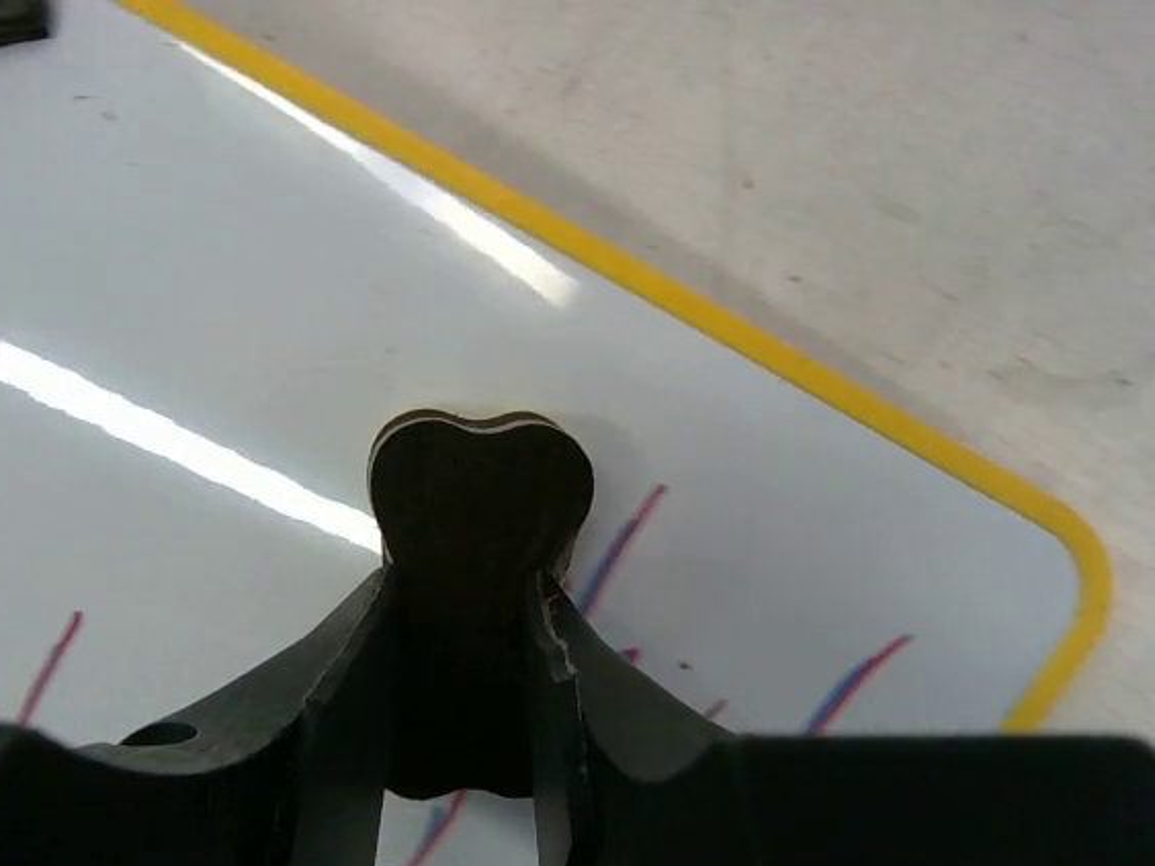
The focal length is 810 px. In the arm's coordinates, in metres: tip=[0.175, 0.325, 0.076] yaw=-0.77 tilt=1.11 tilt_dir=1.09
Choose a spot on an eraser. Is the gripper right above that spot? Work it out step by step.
Eraser: at (480, 482)
Where the gripper would land: (466, 592)
Offset right in the picture ~ 0.010 m
Offset up in the picture ~ 0.018 m
Picture right, in the arm's axes = (cos(yaw), sin(yaw)) = (cos(-0.77), sin(-0.77)) = (0.718, -0.696)
Picture up, in the arm's axes = (-sin(yaw), cos(yaw)) = (0.696, 0.718)
Move = offset right * picture right + offset up * picture up = 0.010 * (0.718, -0.696) + 0.018 * (0.696, 0.718) = (0.020, 0.006) m
New position = tip + move = (0.175, 0.325) + (0.020, 0.006) = (0.195, 0.331) m
Distance to move = sqrt(0.020**2 + 0.006**2) = 0.021 m
Lined up (within 0.02 m)? 0.021 >= 0.02, so no
